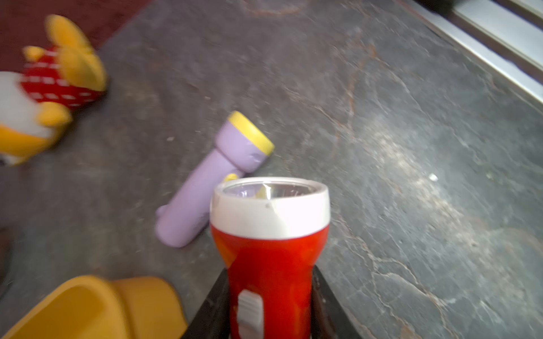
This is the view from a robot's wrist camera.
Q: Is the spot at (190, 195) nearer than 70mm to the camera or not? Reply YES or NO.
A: NO
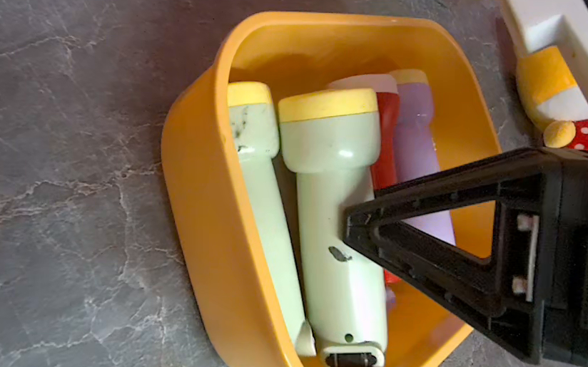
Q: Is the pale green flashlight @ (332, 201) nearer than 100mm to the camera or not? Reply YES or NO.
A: NO
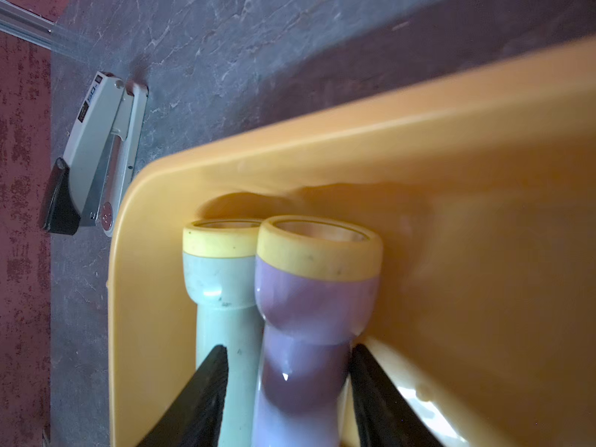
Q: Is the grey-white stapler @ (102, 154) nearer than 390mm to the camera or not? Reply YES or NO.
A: YES
